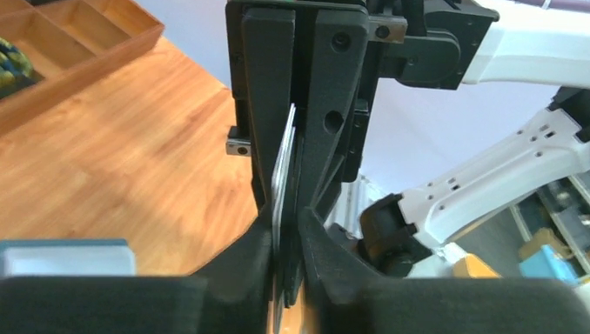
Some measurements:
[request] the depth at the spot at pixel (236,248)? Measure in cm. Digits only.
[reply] 9.8
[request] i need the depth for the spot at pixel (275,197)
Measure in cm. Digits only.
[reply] 13.5
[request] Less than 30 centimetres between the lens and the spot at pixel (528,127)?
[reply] No.
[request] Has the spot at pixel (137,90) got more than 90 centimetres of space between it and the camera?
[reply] No.
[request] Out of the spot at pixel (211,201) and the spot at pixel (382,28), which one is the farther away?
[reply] spot at pixel (211,201)
